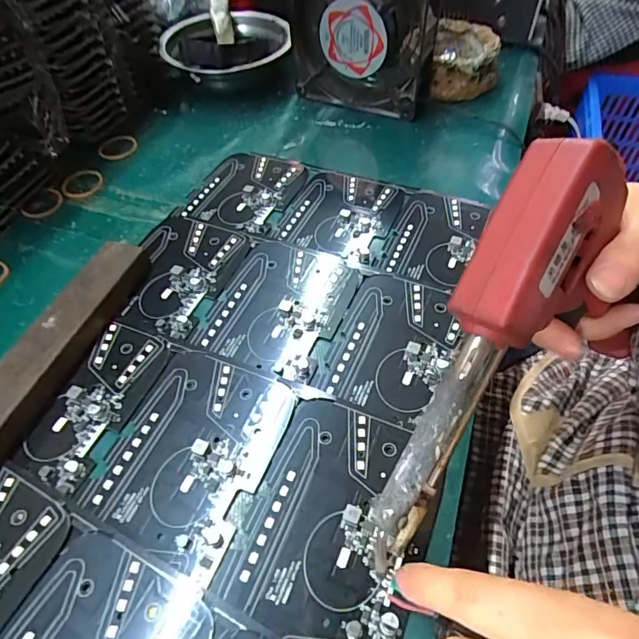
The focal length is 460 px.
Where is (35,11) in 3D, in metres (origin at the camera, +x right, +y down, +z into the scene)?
(-0.199, -0.215, 0.320)

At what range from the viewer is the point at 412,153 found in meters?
0.388

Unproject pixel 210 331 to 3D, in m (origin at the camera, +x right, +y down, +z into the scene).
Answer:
(-0.065, 0.007, 0.272)

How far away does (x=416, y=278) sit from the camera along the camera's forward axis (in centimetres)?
29.2

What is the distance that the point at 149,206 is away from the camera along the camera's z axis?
34.7 centimetres

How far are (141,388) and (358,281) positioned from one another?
144 mm

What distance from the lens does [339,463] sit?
0.219 meters

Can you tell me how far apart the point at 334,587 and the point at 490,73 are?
17.53 inches

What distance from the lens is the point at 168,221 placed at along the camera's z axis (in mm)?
332

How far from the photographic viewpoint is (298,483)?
215 millimetres

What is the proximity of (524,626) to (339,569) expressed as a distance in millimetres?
80

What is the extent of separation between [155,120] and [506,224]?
36.2 cm

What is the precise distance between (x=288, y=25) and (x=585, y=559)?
49.8 cm

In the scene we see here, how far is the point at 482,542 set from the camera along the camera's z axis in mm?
285

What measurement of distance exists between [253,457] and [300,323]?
8.3 cm

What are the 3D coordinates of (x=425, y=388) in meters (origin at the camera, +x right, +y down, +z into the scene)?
(0.056, 0.036, 0.243)

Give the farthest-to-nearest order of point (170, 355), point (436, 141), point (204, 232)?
point (436, 141), point (204, 232), point (170, 355)

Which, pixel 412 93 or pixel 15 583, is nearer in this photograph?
pixel 15 583

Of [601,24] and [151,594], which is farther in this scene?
[601,24]

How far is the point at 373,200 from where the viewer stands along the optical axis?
345 mm

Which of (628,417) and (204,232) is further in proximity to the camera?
(204,232)

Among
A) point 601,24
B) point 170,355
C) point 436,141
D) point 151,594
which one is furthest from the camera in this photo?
point 601,24

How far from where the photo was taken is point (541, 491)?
284 millimetres
